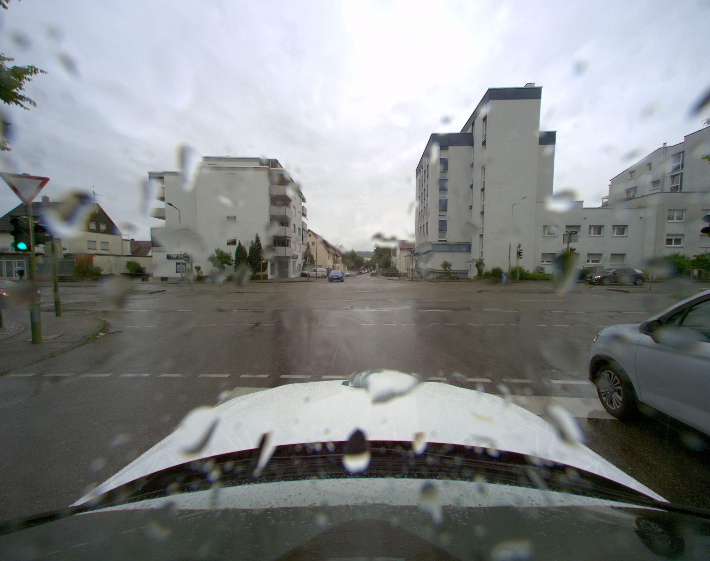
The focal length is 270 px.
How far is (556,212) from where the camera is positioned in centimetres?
3125

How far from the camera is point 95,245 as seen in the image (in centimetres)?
3818

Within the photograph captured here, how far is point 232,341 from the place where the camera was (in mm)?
6781

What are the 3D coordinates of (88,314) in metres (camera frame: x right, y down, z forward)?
(-12.59, 1.62, 12.33)

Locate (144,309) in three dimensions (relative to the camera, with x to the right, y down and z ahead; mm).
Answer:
(-11235, 1557, 13866)

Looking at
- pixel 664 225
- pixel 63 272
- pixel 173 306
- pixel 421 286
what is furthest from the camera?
pixel 63 272

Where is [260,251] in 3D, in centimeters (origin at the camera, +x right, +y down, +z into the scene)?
(-1270, -343, 3406)

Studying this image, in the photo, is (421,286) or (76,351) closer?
(76,351)

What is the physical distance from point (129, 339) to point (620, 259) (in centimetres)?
4441

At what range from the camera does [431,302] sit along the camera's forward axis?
14.6 metres

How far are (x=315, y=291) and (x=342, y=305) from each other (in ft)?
25.1

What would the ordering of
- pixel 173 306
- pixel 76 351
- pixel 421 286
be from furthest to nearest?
pixel 421 286
pixel 173 306
pixel 76 351

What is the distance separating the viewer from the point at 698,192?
29.3 metres

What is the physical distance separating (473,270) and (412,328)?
30.2 metres

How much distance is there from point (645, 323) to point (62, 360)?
941 cm

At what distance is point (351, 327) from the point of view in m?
8.46

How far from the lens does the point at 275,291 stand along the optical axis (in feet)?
69.6

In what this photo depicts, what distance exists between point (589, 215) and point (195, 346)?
40.5 meters

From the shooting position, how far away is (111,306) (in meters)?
14.5

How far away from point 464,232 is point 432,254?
5272 mm

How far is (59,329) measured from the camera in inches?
335

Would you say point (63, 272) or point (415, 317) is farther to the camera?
point (63, 272)

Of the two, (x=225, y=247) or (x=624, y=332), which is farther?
(x=225, y=247)
